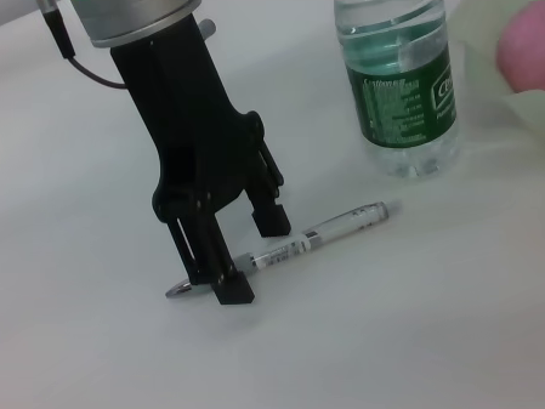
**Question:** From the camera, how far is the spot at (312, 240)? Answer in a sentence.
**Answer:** Relative to the camera, the spot at (312, 240) sits at a depth of 432 mm.

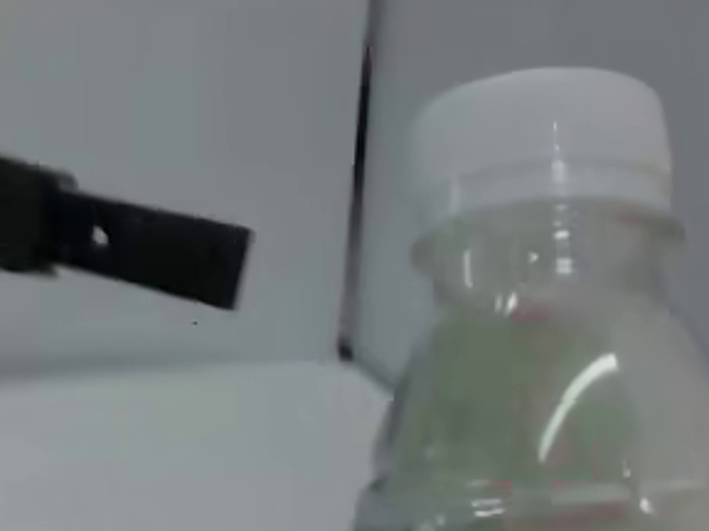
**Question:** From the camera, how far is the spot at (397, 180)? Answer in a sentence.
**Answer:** Relative to the camera, the spot at (397, 180) sits at a depth of 860 mm.

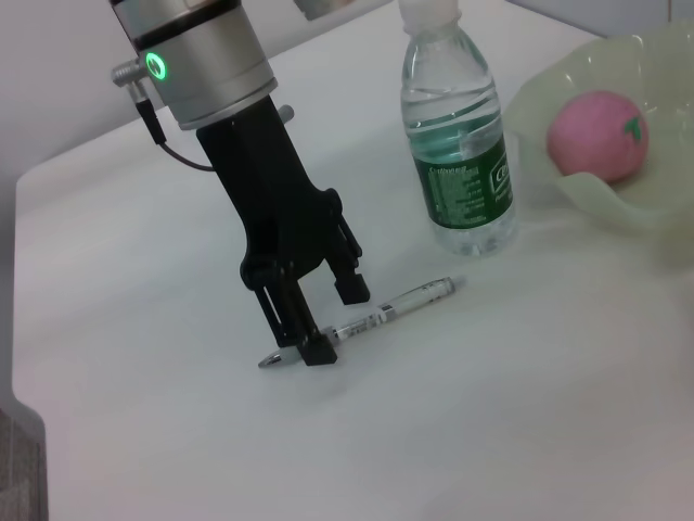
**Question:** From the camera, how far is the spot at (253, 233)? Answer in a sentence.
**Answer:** Relative to the camera, the spot at (253, 233) sits at a depth of 368 mm.

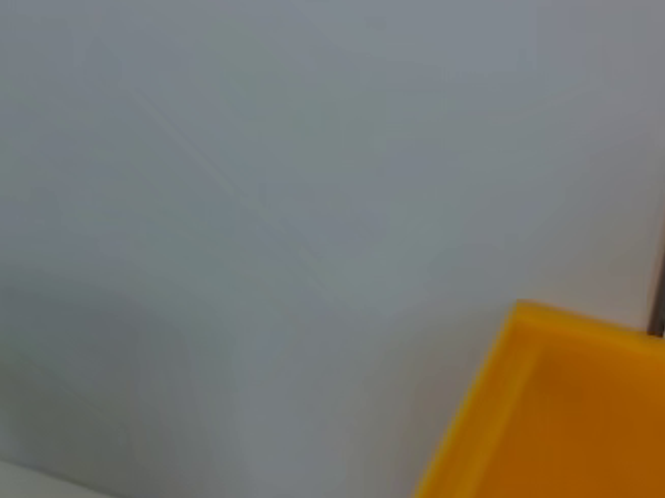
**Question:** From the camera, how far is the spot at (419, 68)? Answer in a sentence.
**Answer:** Relative to the camera, the spot at (419, 68) sits at a depth of 289 mm.

